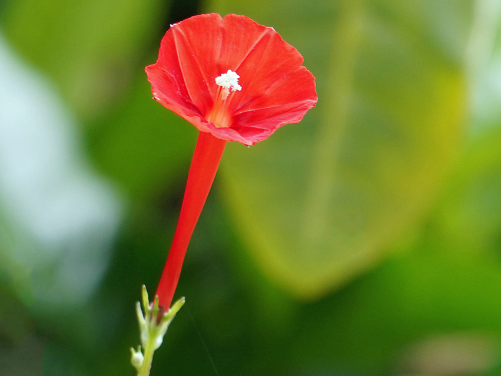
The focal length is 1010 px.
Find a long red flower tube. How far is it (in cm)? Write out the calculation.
Location: (223, 103)
Edge pixels: (162, 308), (249, 18)
Span in pixels = √((249 - 162)² + (308 - 18)²) = 303 px
Real span ≈ 3.6 cm
Depth = focal length · real span / span in pixels = 1010 · 3.6 / 303 = 12.0 cm
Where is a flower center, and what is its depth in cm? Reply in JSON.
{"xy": [221, 101], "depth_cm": 12.4}
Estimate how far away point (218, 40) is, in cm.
11.9
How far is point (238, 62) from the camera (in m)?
0.12
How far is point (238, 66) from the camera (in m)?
0.12
